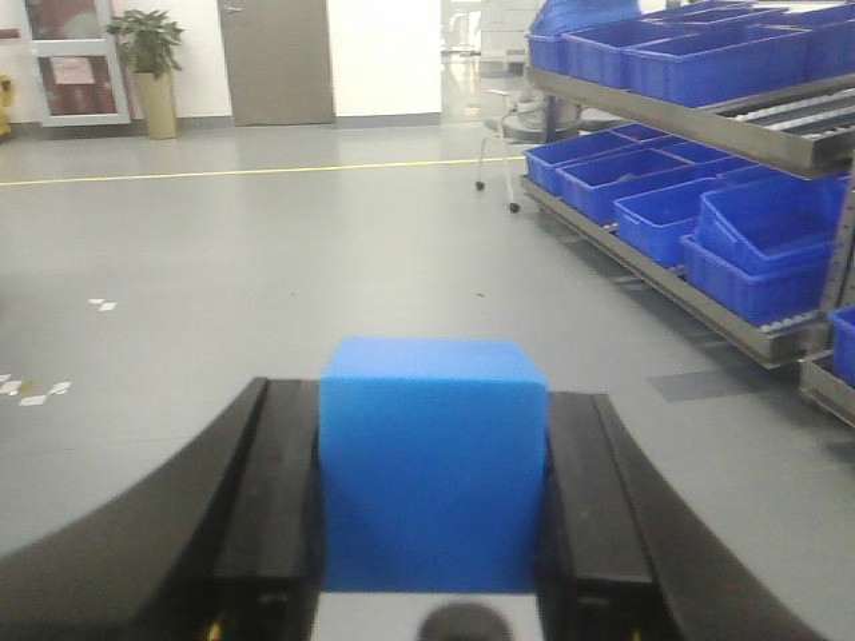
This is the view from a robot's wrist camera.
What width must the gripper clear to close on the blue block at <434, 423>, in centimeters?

3.2cm

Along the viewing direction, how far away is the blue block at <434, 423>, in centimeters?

9.4cm

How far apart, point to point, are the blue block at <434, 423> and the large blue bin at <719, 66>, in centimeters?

216.1cm

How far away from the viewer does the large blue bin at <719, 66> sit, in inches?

76.6in

